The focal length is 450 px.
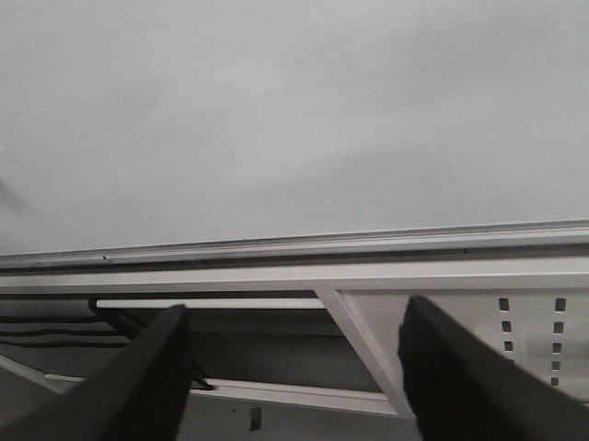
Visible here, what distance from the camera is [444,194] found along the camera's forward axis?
272mm

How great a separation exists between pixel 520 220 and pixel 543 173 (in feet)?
0.14

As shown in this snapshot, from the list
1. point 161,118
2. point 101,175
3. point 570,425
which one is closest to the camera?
point 570,425

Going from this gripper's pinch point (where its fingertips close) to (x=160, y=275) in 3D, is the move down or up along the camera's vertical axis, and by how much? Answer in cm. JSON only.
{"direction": "down", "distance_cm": 3.2}

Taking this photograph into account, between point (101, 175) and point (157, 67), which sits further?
point (101, 175)

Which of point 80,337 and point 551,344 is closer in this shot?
point 551,344

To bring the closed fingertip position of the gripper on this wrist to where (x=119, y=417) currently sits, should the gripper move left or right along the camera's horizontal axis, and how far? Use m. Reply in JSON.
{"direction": "left", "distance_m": 0.028}

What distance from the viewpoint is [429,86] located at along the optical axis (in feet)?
0.71

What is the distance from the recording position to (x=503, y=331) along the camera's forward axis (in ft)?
1.34

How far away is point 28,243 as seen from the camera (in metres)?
0.44

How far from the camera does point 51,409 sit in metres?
0.07

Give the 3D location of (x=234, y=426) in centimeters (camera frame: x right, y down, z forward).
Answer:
(-17.1, 57.5, 120.8)

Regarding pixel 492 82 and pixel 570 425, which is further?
pixel 492 82

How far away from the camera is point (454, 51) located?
0.662ft

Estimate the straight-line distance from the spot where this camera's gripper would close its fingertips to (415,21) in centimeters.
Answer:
14.6

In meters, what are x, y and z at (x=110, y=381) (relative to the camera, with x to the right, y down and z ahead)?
(-0.032, 0.029, 0.078)

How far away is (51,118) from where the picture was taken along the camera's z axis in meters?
0.29

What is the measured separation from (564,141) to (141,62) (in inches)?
8.68

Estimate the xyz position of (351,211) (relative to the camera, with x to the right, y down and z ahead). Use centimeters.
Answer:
(3.6, 0.1, 30.3)

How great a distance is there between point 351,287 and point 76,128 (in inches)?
9.29

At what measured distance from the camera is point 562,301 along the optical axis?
35.2 centimetres

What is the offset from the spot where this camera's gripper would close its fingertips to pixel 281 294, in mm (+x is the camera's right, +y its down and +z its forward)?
(-17, 49, 320)

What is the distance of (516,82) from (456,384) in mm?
171

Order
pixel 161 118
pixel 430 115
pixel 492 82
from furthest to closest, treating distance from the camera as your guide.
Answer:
pixel 161 118 > pixel 430 115 > pixel 492 82

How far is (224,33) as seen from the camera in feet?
0.71

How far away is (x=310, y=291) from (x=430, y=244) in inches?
5.74

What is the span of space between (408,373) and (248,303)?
0.36 metres
